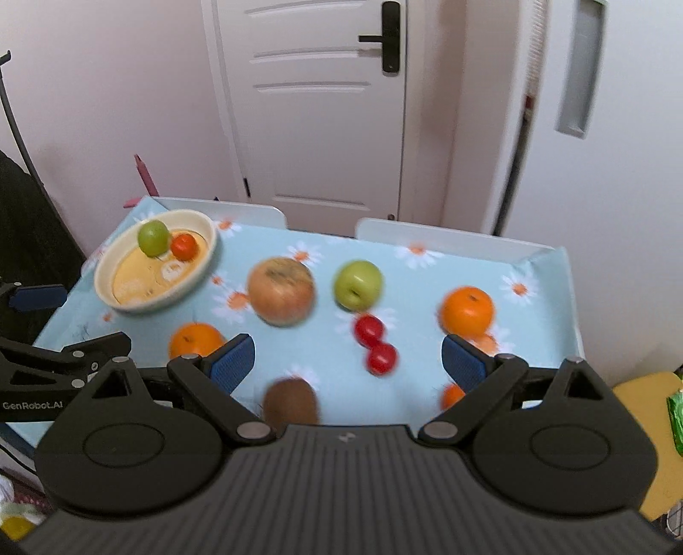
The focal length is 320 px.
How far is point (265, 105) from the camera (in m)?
1.213
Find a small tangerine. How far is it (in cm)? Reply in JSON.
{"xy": [184, 246], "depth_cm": 39.7}
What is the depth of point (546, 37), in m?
0.245
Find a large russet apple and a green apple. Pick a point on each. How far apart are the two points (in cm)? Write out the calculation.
Large russet apple: at (280, 292), depth ≈ 30.0 cm
Green apple: at (358, 285), depth ≈ 32.5 cm
Gap across the image ≈ 7.6 cm
Depth gap = 32.5 − 30.0 = 2.5 cm
Total distance = √(gap across the image² + depth gap²) = √(7.6² + 2.5²) = 8.0 cm
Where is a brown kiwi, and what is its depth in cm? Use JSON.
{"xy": [291, 403], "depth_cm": 24.1}
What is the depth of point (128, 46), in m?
0.670
